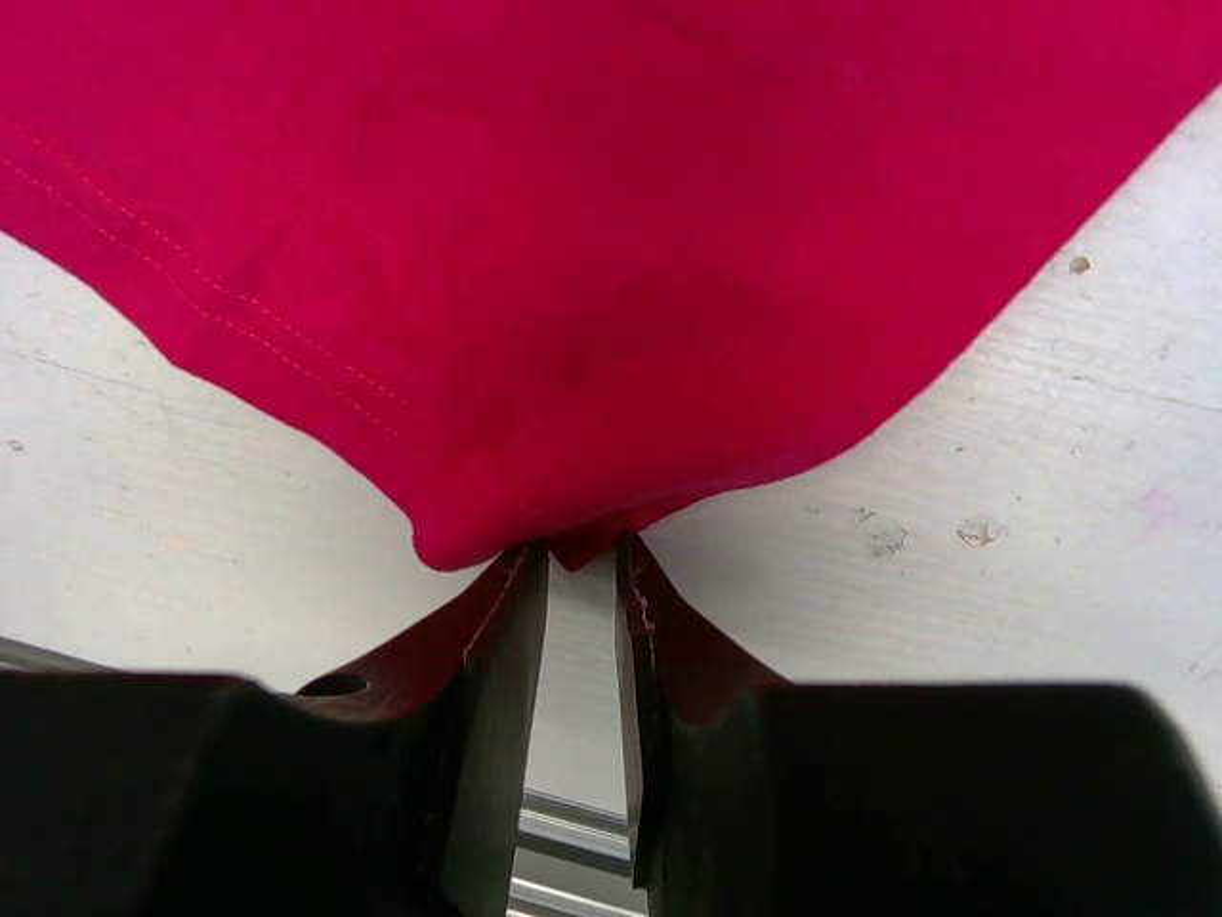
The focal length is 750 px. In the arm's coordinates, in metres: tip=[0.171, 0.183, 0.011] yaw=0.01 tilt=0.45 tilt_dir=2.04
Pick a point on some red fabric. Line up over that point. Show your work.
Red fabric: at (592, 266)
Going straight down, the gripper lands at: (579, 553)
Error right in the picture ~ 0.003 m
Error up in the picture ~ 0.057 m
Picture right, in the arm's axes = (cos(yaw), sin(yaw)) = (cos(0.01), sin(0.01)) = (1.000, 0.010)
Picture up, in the arm's axes = (-sin(yaw), cos(yaw)) = (-0.010, 1.000)
Move = error right * picture right + error up * picture up = 0.003 * (1.000, 0.010) + 0.057 * (-0.010, 1.000) = (0.002, 0.057) m
New position = tip + move = (0.171, 0.183) + (0.002, 0.057) = (0.173, 0.240) m
Length of the move = sqrt(0.002**2 + 0.057**2) = 0.057 m
Already lined up (within 0.02 m)? 0.057 >= 0.02, so no
